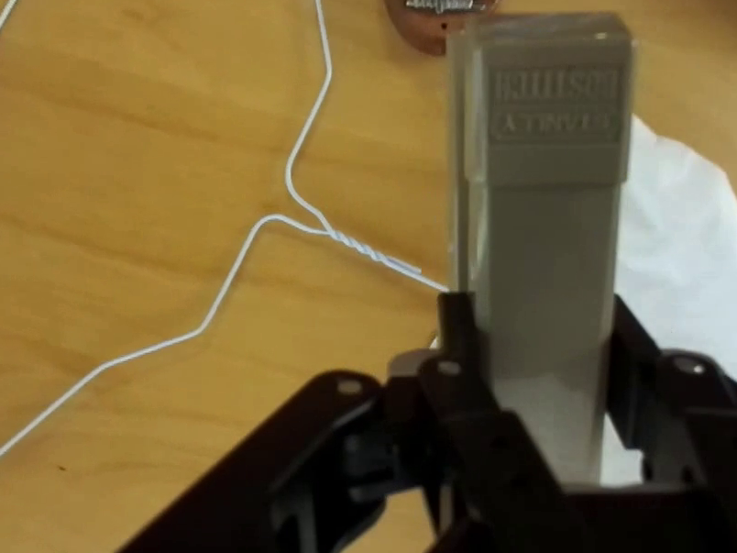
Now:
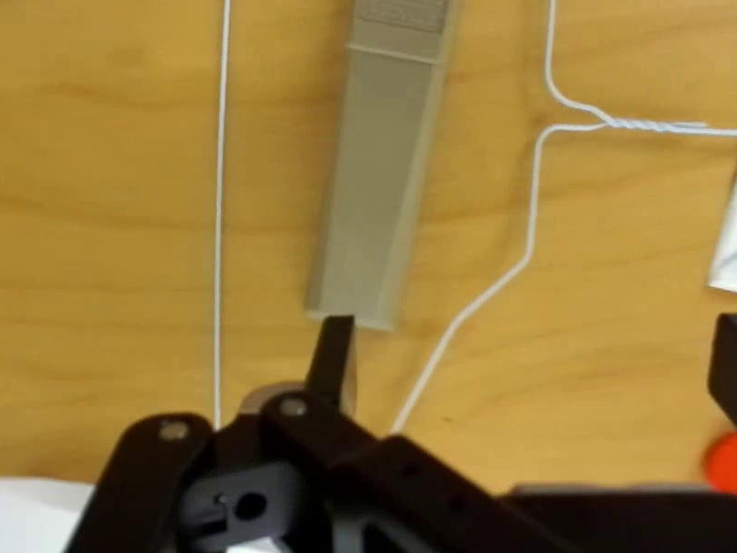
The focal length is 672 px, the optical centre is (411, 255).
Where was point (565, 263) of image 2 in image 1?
[241, 351]
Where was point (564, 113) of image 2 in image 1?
[292, 208]
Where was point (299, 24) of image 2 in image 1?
[80, 28]
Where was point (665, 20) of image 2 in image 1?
[419, 163]
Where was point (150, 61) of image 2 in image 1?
out of view
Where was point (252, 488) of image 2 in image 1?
on the gripper
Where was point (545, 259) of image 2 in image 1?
[224, 340]
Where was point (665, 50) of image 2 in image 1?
[410, 190]
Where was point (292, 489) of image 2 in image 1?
on the gripper
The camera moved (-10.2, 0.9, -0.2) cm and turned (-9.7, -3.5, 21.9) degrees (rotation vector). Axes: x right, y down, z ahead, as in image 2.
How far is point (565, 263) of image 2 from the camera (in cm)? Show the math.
In image 1: (241, 351)
Lens distortion: small
Corrected for the turn = (241, 351) rotated by (9.7, 3.5, -21.9) degrees = (311, 286)
Parallax in x = 311 - 565 = -254 px
Pixels from centre = 311 - 411 = -100 px
Depth = (focal length × move right - pixels from centre × move ahead) / parallax = (672 × (-10.2) - (-100) × (-0.2)) / (-254) = (-6854.4 - 20) / (-254) = -6874.4 / (-254) = 27.1 cm
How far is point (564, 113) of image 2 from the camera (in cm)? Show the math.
In image 1: (292, 208)
Lens distortion: small
Corrected for the turn = (292, 208) rotated by (9.7, 3.5, -21.9) degrees = (300, 136)
Parallax in x = 300 - 564 = -264 px
Pixels from centre = 300 - 411 = -111 px
Depth = (focal length × move right - pixels from centre × move ahead) / parallax = (672 × (-10.2) - (-111) × (-0.2)) / (-264) = (-6854.4 - 22.2) / (-264) = -6876.6 / (-264) = 26.0 cm
